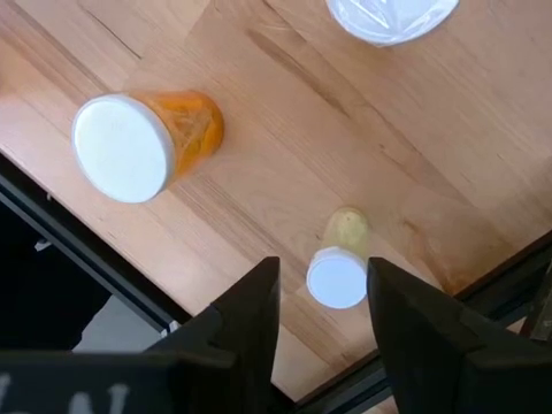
> For the point at x=165, y=143 and the point at x=239, y=260, whose distance to the camera is larger?
The point at x=239, y=260
> For the point at x=110, y=160 and the point at x=48, y=268, whose distance to the camera is larger?
The point at x=48, y=268
> For the point at x=16, y=113 and the point at x=56, y=269, whose distance to the camera is larger?
The point at x=56, y=269
> Is the gap between the camera and the point at x=277, y=369 smaller than 390mm? Write 1 for yes and 0 for no.
1
> I want to know how far the point at x=16, y=113 is from the point at x=56, y=269.
116mm
> What is the distance between the point at x=48, y=268 and the point at x=277, y=369, measured point to point?
188mm
